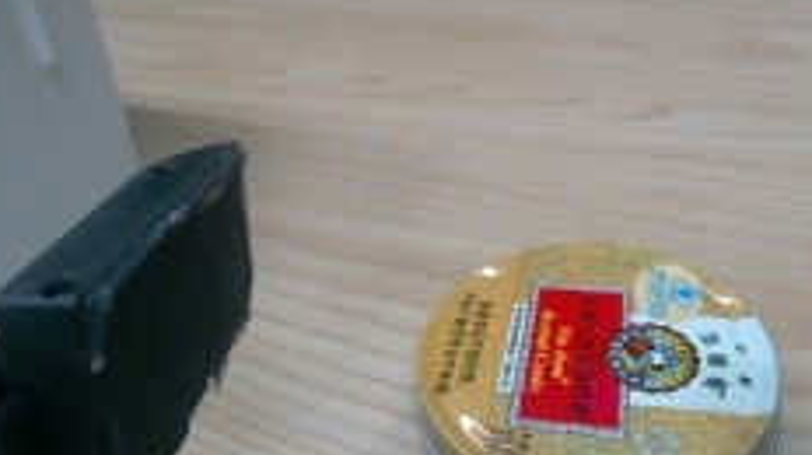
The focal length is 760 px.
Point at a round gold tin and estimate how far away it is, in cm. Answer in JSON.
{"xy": [600, 369], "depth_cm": 14.7}
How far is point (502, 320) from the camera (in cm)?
16.1
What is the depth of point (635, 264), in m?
0.17
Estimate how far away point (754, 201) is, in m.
0.23
